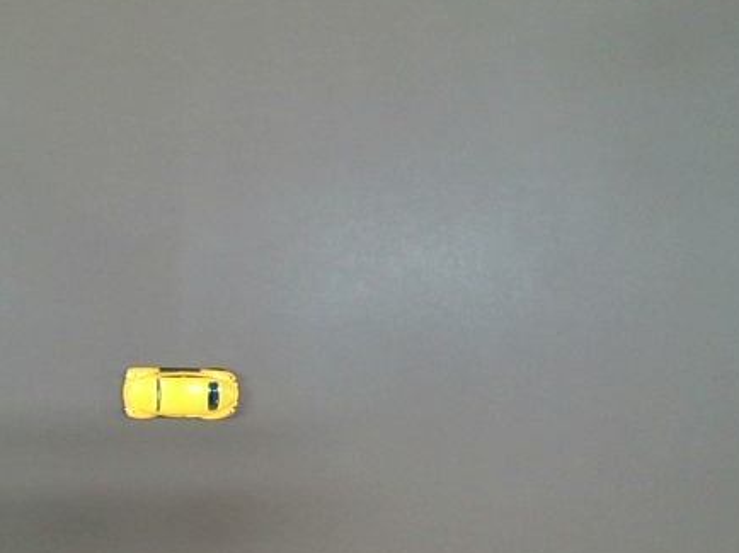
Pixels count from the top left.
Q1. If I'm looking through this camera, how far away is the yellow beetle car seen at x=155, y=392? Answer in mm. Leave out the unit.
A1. 585

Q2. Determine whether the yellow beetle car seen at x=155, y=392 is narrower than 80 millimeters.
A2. Yes.

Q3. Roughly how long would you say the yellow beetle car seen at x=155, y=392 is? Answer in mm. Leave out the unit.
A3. 102

